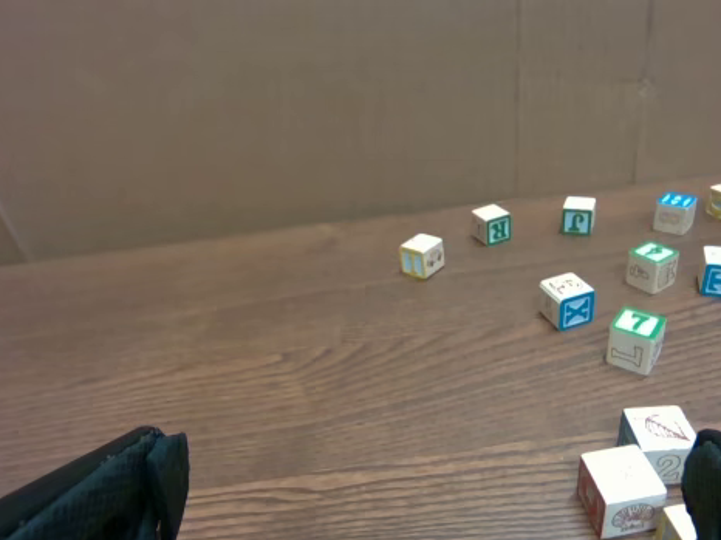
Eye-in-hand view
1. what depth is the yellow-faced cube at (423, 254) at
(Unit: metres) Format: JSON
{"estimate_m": 0.462}
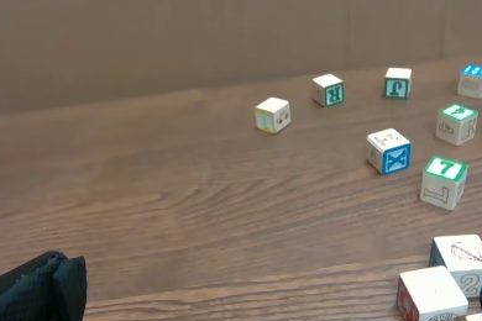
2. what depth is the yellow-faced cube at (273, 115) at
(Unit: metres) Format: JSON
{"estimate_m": 0.463}
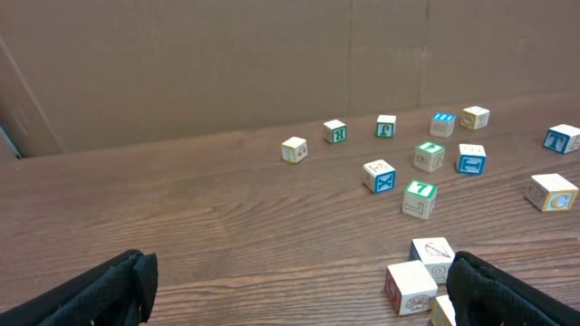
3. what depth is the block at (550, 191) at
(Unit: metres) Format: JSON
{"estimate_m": 0.315}
